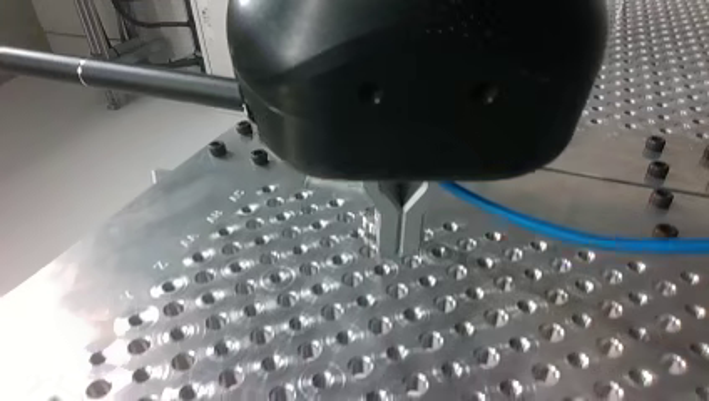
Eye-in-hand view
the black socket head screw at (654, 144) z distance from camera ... 292 mm
